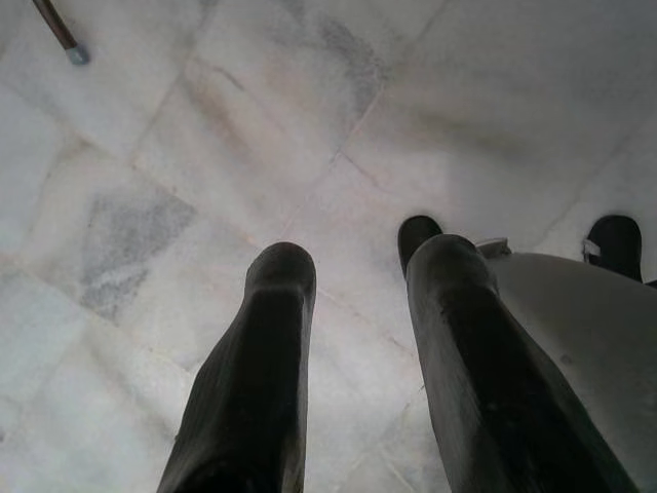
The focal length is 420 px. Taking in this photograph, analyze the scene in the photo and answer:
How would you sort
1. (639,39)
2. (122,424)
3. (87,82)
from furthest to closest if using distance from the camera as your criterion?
(122,424) > (87,82) > (639,39)

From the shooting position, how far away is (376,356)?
2.029 feet

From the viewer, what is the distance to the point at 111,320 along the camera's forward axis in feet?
2.184

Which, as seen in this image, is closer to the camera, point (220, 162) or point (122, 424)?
point (220, 162)

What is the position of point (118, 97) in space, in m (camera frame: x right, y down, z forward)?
(-0.313, -0.218, 0.617)

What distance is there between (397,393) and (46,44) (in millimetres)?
727

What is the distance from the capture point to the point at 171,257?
0.639m

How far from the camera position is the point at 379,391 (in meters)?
0.624

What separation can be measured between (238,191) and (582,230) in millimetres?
477

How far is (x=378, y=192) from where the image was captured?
0.589 m

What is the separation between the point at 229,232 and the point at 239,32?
281 mm

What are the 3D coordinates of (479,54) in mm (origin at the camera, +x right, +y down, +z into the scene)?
(196, -253, 559)

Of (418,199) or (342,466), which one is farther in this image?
(342,466)

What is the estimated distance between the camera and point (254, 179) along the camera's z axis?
23.90 inches

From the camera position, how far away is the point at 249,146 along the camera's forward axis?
0.603m

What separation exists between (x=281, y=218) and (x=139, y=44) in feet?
1.059

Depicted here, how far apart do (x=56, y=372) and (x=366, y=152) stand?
610mm

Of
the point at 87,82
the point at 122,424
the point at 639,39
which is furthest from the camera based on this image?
the point at 122,424

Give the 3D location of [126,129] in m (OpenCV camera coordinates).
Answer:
(-0.303, -0.171, 0.622)

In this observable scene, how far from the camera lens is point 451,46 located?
0.562 metres

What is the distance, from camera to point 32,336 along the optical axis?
0.687 m

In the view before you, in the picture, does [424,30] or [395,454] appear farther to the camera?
[395,454]

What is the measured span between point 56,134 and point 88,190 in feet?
0.314
